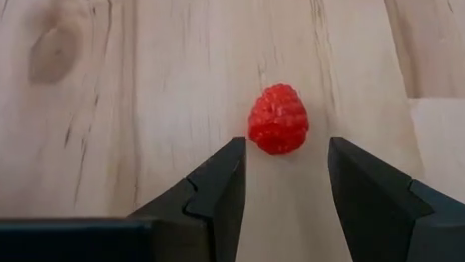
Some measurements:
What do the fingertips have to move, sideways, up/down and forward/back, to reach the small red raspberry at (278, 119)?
0.004 meters left, 0.006 meters up, 0.015 meters forward
